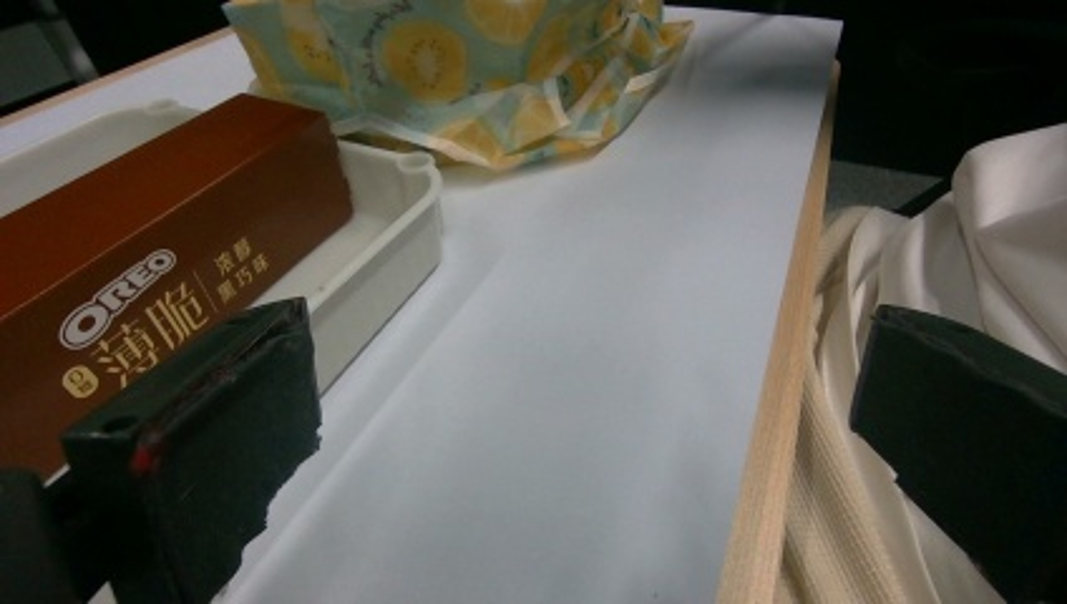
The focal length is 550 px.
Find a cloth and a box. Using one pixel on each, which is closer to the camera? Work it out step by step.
Cloth: pixel (466, 61), depth ≈ 28.3 cm
Box: pixel (164, 240), depth ≈ 18.2 cm
Compare the depths: 18.2 < 28.3
Closer to the camera: box
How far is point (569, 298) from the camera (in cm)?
22.7
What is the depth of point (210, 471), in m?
0.06
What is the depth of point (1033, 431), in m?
0.06
